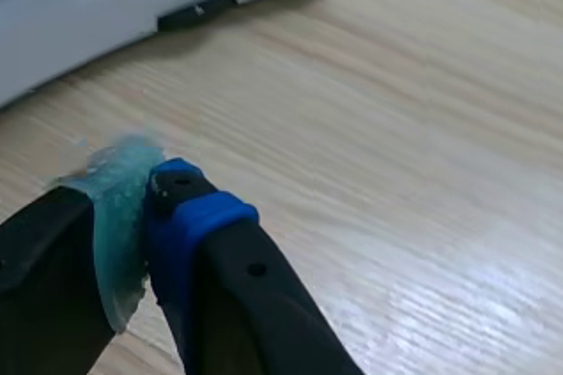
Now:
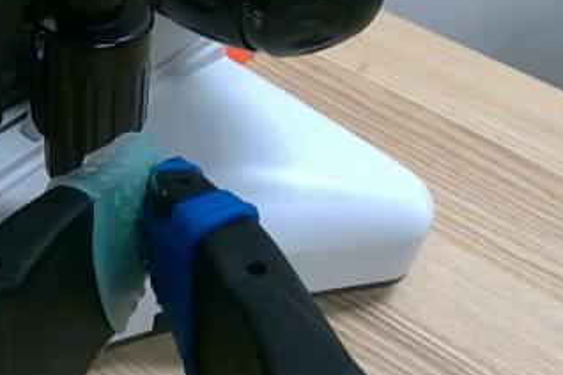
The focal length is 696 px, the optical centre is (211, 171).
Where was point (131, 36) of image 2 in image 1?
out of view
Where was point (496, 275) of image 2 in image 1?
out of view
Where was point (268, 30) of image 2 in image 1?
out of view
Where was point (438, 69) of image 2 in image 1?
out of view
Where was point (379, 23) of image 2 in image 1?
out of view
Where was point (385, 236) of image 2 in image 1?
out of view
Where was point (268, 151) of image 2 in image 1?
out of view
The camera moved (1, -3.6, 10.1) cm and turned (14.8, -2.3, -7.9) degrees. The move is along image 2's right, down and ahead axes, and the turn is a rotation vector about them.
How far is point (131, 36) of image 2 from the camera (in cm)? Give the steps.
Match in image 1: out of view, so can't triangulate
Estimated depth ~ 14.4 cm
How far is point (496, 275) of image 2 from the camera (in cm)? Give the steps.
Match in image 1: out of view, so can't triangulate
Estimated depth ~ 28.1 cm
